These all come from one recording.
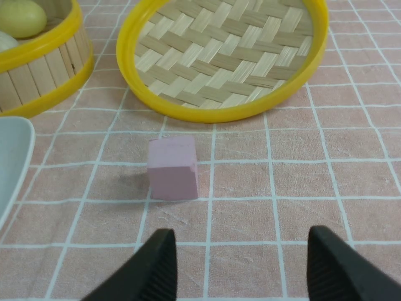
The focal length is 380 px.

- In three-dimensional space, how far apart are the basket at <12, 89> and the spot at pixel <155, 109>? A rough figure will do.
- I get 0.13 meters.
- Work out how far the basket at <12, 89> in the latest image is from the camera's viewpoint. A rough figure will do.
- I'd estimate 0.37 meters.
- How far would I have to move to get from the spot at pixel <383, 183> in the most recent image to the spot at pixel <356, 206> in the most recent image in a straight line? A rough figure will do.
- About 0.03 meters.
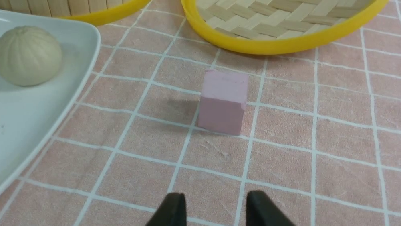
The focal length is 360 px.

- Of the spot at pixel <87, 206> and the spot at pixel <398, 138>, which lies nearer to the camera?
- The spot at pixel <87, 206> is closest.
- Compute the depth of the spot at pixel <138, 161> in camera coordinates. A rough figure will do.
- About 0.26 meters from the camera.
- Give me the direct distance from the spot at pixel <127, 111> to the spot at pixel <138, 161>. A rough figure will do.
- Somewhere around 0.05 meters.
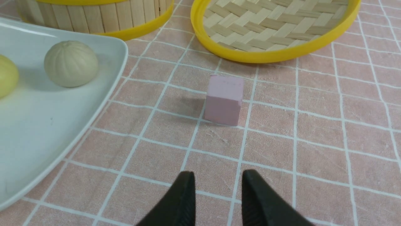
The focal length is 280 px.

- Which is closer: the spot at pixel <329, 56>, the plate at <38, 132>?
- The closer one is the plate at <38, 132>.
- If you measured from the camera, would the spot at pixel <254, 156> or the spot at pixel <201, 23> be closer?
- The closer one is the spot at pixel <254, 156>.
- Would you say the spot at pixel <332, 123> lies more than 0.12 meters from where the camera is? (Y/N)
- Y
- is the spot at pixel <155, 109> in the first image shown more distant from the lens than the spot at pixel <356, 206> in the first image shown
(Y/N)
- Y
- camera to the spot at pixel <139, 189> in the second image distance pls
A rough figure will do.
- Roughly 0.24 meters from the viewpoint.
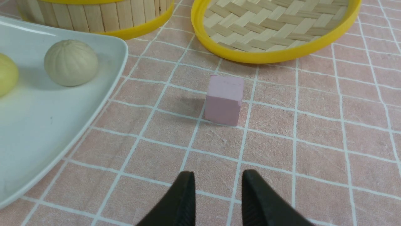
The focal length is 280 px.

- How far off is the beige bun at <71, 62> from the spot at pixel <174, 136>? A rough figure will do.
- roughly 0.13 meters
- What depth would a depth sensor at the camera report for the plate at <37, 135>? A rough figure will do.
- Somewhere near 0.26 meters.
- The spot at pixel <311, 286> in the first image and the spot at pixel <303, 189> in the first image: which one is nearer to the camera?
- The spot at pixel <311, 286> in the first image, it seems.
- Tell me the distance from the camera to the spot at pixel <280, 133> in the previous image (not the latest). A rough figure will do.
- That's 0.28 meters.
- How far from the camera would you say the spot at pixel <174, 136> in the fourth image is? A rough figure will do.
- Around 0.27 meters.
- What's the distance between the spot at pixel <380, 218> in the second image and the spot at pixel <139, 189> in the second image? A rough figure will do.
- That's roughly 0.16 meters.
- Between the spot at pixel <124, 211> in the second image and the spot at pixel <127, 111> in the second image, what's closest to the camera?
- The spot at pixel <124, 211> in the second image, by the look of it.
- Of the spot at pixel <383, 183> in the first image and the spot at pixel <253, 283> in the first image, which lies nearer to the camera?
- The spot at pixel <253, 283> in the first image, by the look of it.
